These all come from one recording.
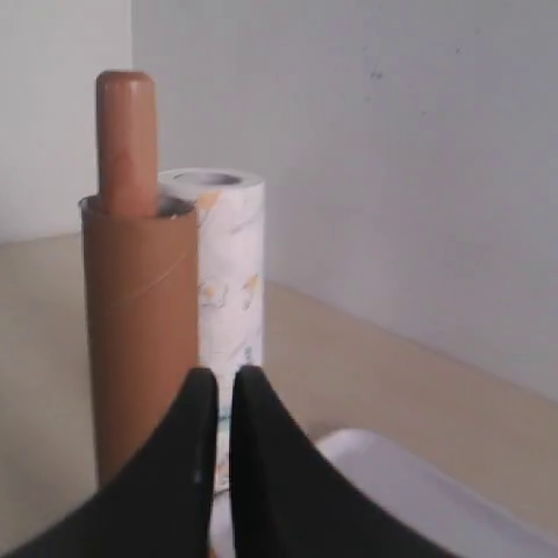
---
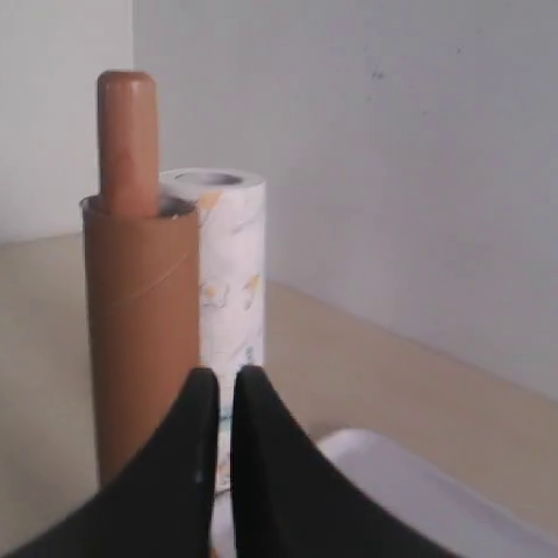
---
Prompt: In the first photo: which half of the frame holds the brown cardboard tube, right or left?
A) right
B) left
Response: B)

